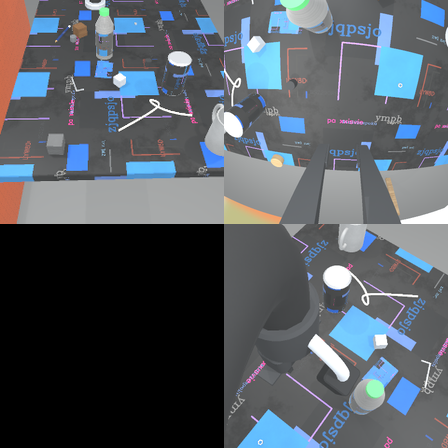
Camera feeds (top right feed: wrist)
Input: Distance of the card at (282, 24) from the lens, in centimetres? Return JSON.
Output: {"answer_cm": 24.7}
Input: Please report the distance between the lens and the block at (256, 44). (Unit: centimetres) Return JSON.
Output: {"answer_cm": 24.4}
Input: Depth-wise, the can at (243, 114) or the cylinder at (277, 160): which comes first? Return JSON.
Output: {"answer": "can"}
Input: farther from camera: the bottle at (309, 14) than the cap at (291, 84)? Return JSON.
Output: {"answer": false}
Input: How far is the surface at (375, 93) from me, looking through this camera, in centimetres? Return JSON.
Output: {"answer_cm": 31.6}
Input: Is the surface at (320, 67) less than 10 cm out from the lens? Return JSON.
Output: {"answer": false}
